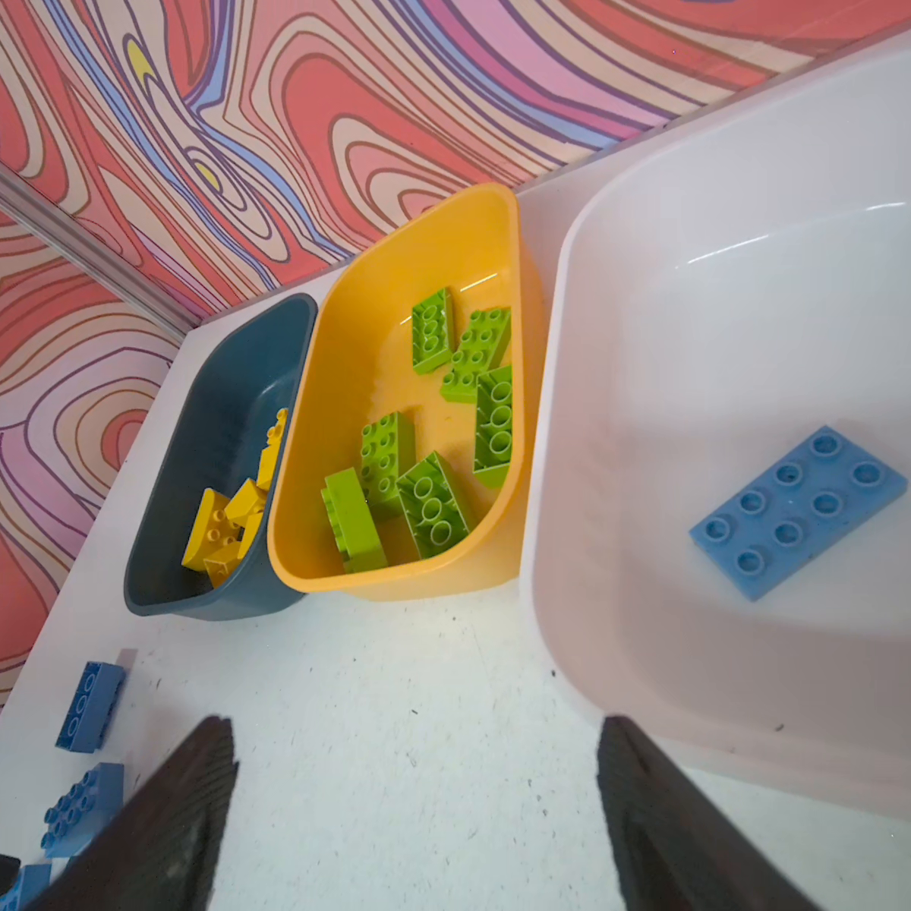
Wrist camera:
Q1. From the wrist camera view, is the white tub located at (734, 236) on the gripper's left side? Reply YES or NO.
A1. NO

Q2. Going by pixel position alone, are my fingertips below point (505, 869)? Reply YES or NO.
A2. NO

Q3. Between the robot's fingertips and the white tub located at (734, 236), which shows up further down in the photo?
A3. the robot's fingertips

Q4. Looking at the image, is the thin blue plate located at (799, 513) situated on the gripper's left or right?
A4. right

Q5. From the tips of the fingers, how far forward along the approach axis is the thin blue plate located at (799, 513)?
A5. 10.0 centimetres

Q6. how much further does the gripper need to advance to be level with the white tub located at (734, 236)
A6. 21.5 centimetres

